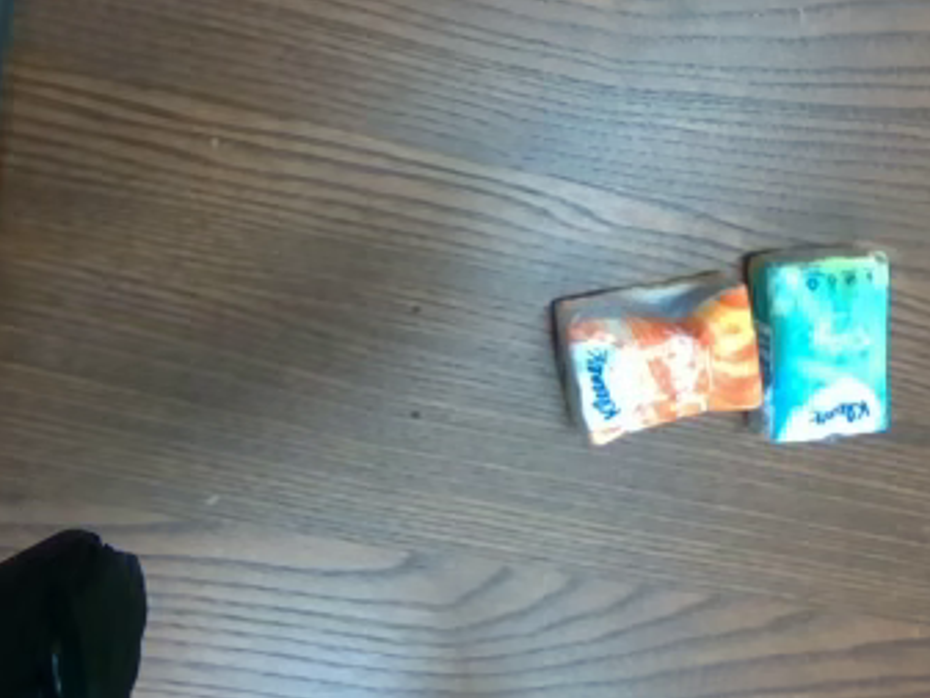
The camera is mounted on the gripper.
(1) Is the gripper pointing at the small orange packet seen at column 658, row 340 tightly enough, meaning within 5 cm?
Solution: No
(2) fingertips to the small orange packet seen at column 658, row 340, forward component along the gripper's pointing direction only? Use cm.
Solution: 22.4 cm
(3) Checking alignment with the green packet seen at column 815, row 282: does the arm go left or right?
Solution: Right
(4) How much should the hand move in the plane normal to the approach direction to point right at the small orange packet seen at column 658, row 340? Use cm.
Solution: 4.2 cm right / 10.2 cm down
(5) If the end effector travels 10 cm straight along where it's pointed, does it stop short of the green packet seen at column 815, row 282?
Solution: Yes
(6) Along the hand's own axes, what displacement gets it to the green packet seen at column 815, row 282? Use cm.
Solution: 10.4 cm right / 8.6 cm down / 24.1 cm forward
